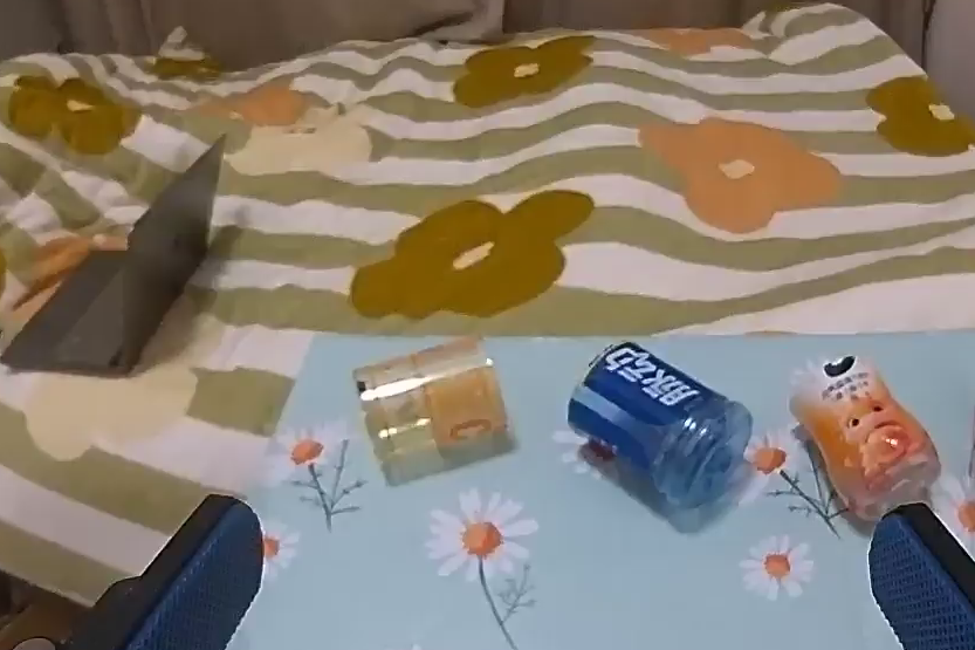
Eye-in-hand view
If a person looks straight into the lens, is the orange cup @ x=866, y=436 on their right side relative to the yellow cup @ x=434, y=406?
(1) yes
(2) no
2
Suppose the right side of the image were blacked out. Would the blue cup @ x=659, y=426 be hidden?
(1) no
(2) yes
2
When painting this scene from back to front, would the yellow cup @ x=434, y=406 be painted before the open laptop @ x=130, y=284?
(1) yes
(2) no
2
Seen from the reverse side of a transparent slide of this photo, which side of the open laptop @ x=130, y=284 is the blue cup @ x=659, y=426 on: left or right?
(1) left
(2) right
1
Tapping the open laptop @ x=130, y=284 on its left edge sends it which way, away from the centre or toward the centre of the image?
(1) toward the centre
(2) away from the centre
1
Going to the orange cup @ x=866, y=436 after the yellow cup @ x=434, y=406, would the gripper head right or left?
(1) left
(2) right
2
